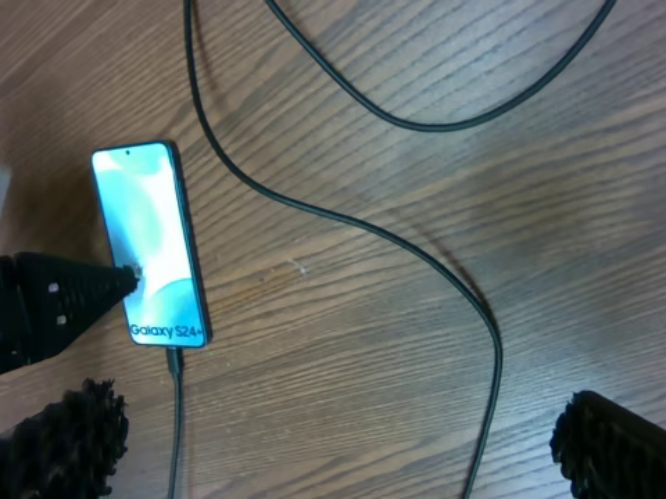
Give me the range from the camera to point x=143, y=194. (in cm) 33.6
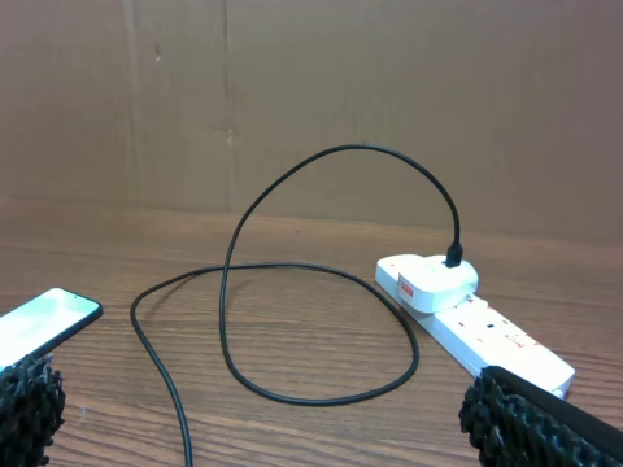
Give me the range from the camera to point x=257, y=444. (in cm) 28.7
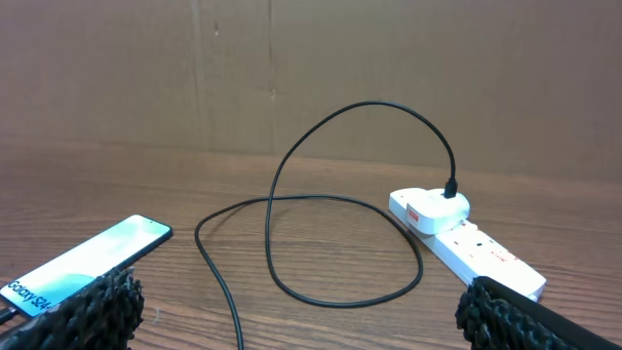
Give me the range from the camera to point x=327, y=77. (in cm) 58.1
